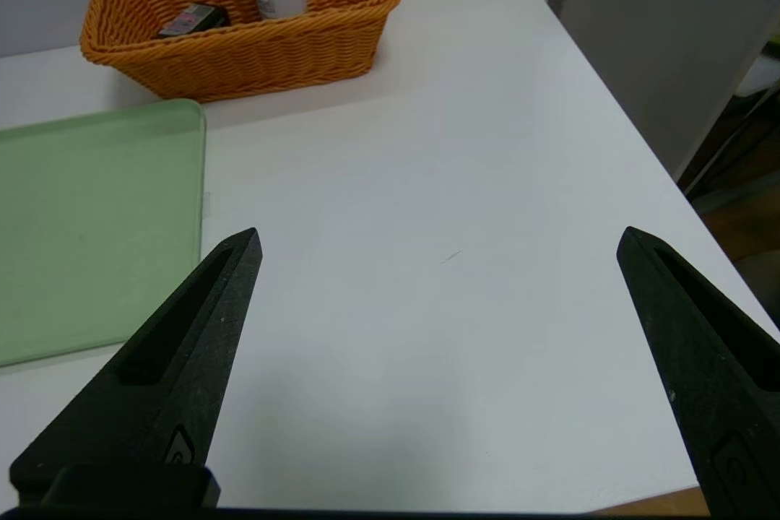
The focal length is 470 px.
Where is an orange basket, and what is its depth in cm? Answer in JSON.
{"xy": [242, 50], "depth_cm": 42.7}
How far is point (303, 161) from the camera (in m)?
0.43
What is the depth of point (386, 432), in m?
0.29
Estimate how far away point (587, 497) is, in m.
0.27
